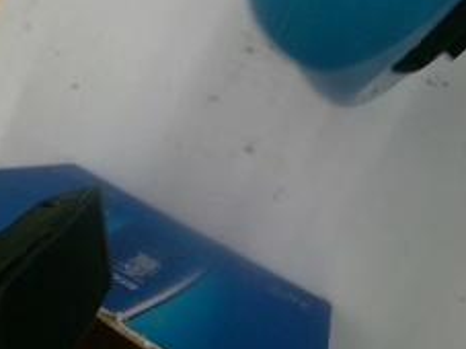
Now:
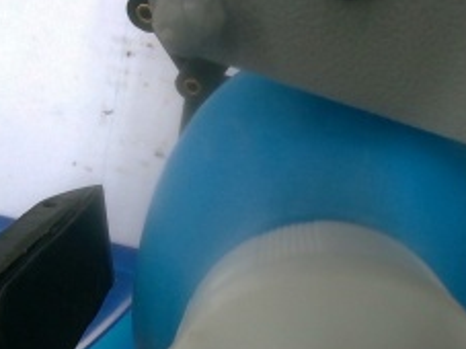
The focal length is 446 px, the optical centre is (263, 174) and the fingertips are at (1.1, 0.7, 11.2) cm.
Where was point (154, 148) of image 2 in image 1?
[246, 143]
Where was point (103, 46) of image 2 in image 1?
[228, 37]
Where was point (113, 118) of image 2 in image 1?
[217, 104]
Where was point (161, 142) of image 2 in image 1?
[254, 139]
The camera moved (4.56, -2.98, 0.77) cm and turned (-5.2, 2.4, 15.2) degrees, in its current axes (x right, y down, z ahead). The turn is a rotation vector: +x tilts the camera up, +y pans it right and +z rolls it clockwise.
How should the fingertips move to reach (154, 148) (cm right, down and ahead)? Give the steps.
Match in image 1: (246, 143)
Lens distortion: small
With the camera's turn undone = (246, 143) rotated by (5.2, -2.4, -15.2) degrees = (214, 110)
Parallax in x = 214 - 154 = 60 px
Pixels from centre = 214 - 263 = -49 px
Depth = (focal length * move right - pixels from centre * move ahead) / parallax = (446 * 4.56 - (-49) * 0.77) / 60 = (2033.76 - (-37.73)) / 60 = 2071.49 / 60 = 34.5 cm
Right of the camera = (x - centre x) * depth / focal length = (154 - 263) * 34.5 / 446 = -8.4 cm
Down from the camera = (y - centre y) * depth / focal length = (148 - 174) * 34.5 / 446 = -2.0 cm
Offset = (right, down, depth) - fingertips = (-8.4, -2.0, 34.5) - (1.1, 0.7, 11.2) = (-9.5, -2.7, 23.3) cm
Between the fingers? no
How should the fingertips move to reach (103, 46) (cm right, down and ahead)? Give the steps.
Match in image 1: (228, 37)
Lens distortion: small
With the camera's turn undone = (228, 37) rotated by (5.2, -2.4, -15.2) degrees = (166, 8)
Parallax in x = 166 - 103 = 63 px
Pixels from centre = 166 - 263 = -97 px
Depth = (focal length * move right - pixels from centre * move ahead) / parallax = (446 * 4.56 - (-97) * 0.77) / 63 = (2033.76 - (-74.69)) / 63 = 2108.45 / 63 = 33.5 cm
Right of the camera = (x - centre x) * depth / focal length = (103 - 263) * 33.5 / 446 = -12.0 cm
Down from the camera = (y - centre y) * depth / focal length = (46 - 174) * 33.5 / 446 = -9.6 cm
Offset = (right, down, depth) - fingertips = (-12.0, -9.6, 33.5) - (1.1, 0.7, 11.2) = (-13.1, -10.3, 22.3) cm
Between the fingers? no
